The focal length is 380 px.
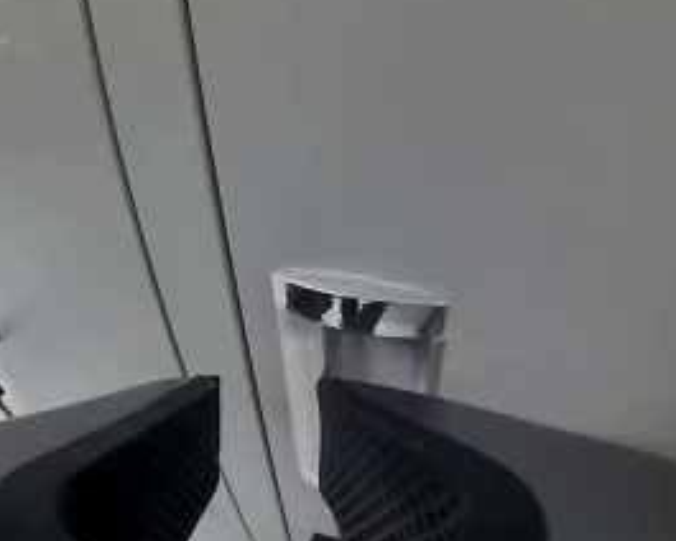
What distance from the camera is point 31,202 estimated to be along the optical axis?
0.11 meters

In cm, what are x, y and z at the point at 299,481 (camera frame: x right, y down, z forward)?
(-1.3, 8.6, 15.2)

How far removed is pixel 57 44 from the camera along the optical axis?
72mm

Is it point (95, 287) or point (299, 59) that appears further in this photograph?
point (95, 287)

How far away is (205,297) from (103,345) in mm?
81

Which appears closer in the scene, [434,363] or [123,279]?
[434,363]

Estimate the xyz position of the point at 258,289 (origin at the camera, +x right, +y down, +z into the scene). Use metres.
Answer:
(-0.019, 0.005, 0.095)

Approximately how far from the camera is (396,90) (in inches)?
2.28

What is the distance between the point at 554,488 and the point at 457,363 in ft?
0.11

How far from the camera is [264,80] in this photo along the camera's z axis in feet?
0.21

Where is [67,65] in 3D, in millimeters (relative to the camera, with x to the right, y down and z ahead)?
(-69, -51, 74)

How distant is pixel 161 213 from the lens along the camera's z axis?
0.302ft

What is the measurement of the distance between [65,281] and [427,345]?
13.7 cm

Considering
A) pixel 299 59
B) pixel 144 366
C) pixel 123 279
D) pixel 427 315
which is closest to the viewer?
pixel 299 59

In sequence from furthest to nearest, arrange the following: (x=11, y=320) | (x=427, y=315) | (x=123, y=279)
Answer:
(x=11, y=320) > (x=123, y=279) > (x=427, y=315)

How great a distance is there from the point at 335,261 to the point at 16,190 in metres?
0.13

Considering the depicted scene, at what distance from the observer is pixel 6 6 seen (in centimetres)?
6.9

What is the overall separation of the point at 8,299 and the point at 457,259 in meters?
0.23

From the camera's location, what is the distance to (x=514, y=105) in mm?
54

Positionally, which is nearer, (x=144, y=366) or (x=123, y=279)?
(x=123, y=279)

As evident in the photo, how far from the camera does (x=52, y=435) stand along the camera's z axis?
0.06 meters

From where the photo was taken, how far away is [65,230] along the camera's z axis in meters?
0.11

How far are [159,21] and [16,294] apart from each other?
185 mm
